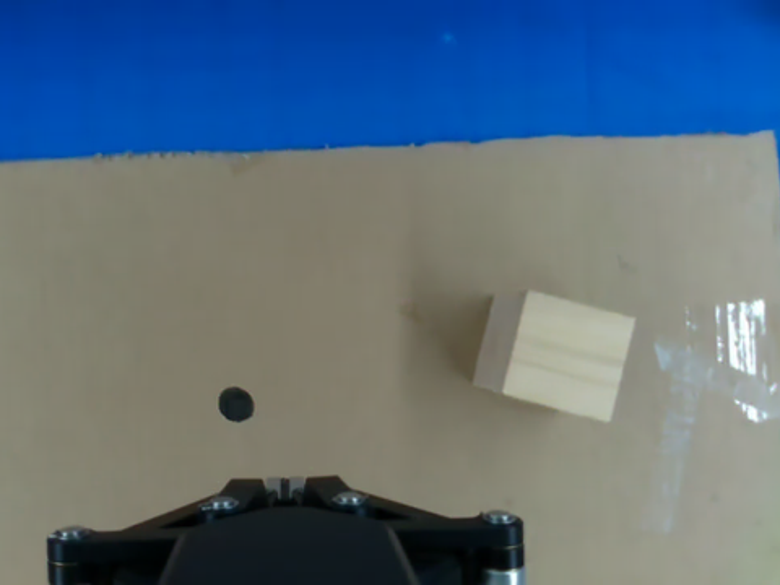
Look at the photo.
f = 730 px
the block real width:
77 mm
